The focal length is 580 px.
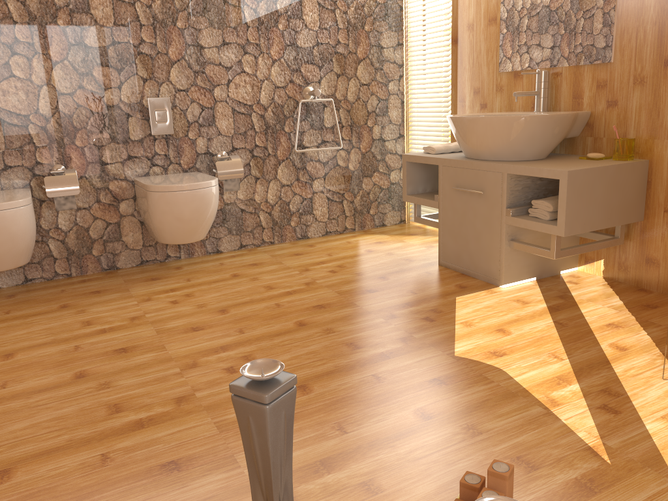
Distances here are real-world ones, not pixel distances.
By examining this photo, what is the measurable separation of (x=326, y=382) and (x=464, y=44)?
2.35m

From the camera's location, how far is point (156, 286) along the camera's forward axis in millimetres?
2938

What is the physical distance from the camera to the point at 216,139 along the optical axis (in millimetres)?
3372

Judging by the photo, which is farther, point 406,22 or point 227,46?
point 406,22

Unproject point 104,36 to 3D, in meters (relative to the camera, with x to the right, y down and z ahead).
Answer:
(-1.19, -1.11, 2.99)

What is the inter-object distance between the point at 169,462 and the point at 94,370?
0.70 meters

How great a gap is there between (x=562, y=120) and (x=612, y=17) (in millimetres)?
491

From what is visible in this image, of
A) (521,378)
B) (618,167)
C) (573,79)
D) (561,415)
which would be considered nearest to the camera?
(561,415)

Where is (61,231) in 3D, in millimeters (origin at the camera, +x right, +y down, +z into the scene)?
(-1452, -99, 3084)

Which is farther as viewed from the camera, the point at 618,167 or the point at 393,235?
the point at 393,235

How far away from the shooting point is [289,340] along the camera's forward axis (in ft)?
7.20

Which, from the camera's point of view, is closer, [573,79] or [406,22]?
[573,79]

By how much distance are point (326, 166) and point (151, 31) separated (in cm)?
129

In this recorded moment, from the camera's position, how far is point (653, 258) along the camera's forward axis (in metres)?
2.53

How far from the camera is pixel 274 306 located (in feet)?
8.43

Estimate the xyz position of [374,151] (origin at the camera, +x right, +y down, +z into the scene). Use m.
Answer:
(0.27, -0.66, 3.89)

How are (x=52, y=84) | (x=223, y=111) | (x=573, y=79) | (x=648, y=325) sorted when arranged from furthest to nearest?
(x=223, y=111)
(x=52, y=84)
(x=573, y=79)
(x=648, y=325)

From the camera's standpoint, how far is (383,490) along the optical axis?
133 cm

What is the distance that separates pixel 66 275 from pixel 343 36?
2.16 metres

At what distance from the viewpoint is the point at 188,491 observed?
4.46 feet

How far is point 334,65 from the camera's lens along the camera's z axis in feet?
11.9

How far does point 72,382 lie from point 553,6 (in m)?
2.66

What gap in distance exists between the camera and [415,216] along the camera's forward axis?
10.7 feet
